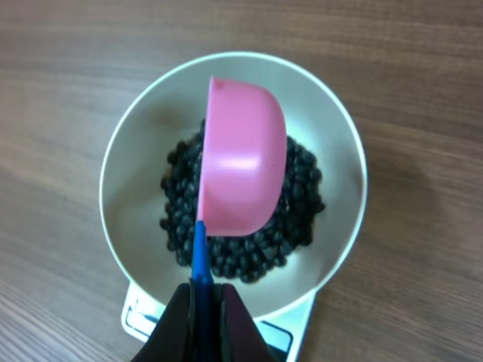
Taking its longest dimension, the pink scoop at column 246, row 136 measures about 6 centimeters.
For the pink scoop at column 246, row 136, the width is 3 centimeters.
